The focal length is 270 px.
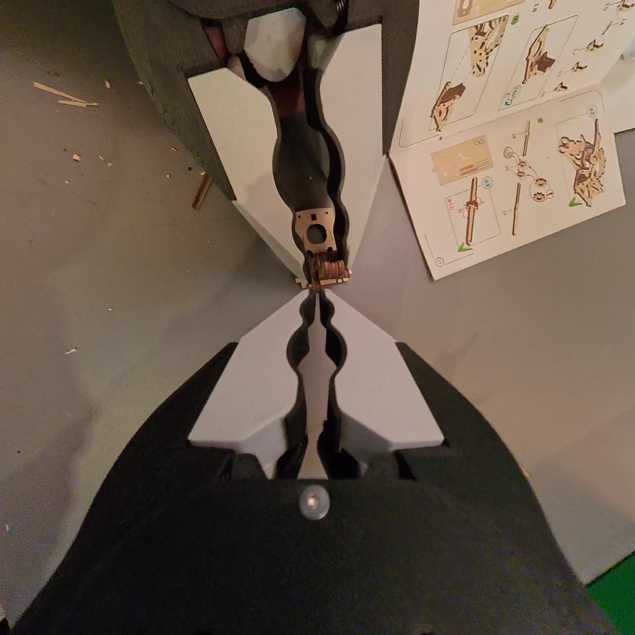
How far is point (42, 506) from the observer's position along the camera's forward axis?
15.5 centimetres

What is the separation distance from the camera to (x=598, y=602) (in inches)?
7.54

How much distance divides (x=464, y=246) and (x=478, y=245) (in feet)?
0.034

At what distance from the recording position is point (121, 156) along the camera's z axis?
0.158 meters

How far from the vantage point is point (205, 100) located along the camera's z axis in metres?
0.092

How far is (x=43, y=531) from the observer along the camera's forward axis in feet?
0.510

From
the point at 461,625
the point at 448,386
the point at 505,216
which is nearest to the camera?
the point at 461,625

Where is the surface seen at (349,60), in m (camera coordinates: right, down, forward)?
(0.011, -0.091, 0.094)

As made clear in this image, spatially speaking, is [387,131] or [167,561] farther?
[387,131]

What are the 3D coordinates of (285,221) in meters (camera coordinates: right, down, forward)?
(-0.015, -0.046, 0.127)

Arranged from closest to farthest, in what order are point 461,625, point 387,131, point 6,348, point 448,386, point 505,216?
1. point 461,625
2. point 448,386
3. point 387,131
4. point 6,348
5. point 505,216

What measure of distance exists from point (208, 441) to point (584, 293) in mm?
269

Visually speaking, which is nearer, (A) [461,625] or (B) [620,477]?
(A) [461,625]

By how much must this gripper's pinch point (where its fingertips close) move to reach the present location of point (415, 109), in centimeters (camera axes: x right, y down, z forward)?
(5.8, -10.8, 0.5)

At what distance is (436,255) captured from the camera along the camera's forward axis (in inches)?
7.23

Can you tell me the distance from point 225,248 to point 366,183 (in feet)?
0.306

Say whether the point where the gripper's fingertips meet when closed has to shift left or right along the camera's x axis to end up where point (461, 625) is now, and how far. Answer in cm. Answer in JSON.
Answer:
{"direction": "right", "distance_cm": 1.9}

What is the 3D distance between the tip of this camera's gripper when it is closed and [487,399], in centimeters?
14.8

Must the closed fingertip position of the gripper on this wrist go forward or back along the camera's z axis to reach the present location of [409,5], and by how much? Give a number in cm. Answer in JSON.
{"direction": "back", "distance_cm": 6.4}

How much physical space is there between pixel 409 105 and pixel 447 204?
65mm

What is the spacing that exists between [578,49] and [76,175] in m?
0.311

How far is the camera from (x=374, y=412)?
0.071 metres

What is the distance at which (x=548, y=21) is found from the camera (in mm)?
145

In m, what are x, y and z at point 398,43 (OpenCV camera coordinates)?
(0.029, -0.097, 0.094)

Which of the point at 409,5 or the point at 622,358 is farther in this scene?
the point at 622,358

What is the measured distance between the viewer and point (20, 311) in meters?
0.152

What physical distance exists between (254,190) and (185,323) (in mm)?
94
